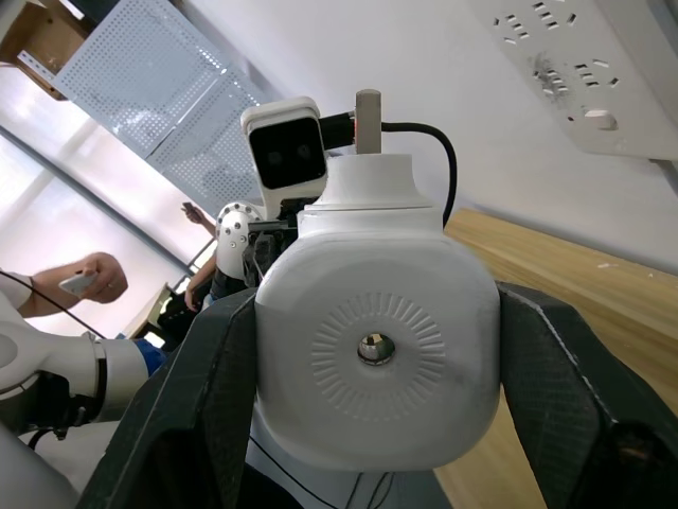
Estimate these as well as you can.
At what distance from the camera does the point at x=426, y=433 appear? Tell me briefly. Answer: Its depth is about 9.4 cm.
The point at x=306, y=106 — depth? Tell me briefly. Answer: Estimated at 24.0 cm.
The point at x=329, y=349 to the point at x=291, y=285, how far? Tell me briefly. Answer: approx 1.7 cm
Guess how far the point at x=329, y=349 is from the lens. Tell me briefly. Answer: Looks like 9.4 cm.
For this image, determine the depth of the point at x=291, y=285. Tell me briefly. Answer: It's roughly 9.1 cm from the lens.
Quick check: how far is the point at x=281, y=373 from the point at x=306, y=106? Tell me briefly. Answer: Around 18.4 cm, point to point.
Camera distance of the point at x=546, y=97? Tell me briefly. Answer: 26.7 cm.
How far off is the point at x=621, y=33 from whoever took this picture? Tell me briefly. Answer: It's 18.2 cm away.
